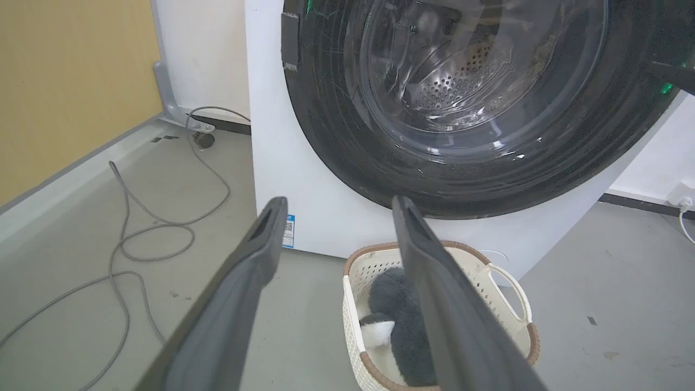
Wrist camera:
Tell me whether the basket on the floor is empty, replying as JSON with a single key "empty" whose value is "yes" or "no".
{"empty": "no"}

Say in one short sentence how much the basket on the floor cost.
The photo doesn't show what the basket cost, so I can't tell.

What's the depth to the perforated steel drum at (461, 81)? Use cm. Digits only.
40.4

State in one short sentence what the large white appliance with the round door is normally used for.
It is normally used for washing clothes and other laundry.

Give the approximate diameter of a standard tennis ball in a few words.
About 6.7 centimetres

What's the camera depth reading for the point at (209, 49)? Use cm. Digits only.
87.0

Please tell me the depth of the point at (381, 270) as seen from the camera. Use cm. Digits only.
53.3

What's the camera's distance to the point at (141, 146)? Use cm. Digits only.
88.6

